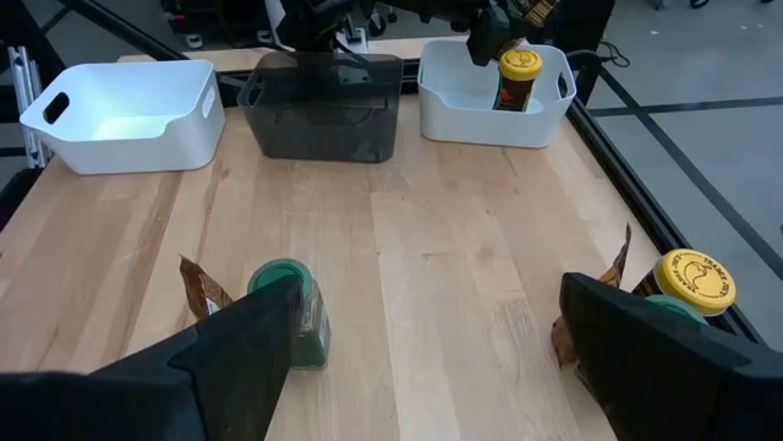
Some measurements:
**Question:** the fingertips are the origin. camera axes are x right, y down, z forward. where is the brown packet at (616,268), in centimetres?
**Answer:** (16.2, 1.8, 19.8)

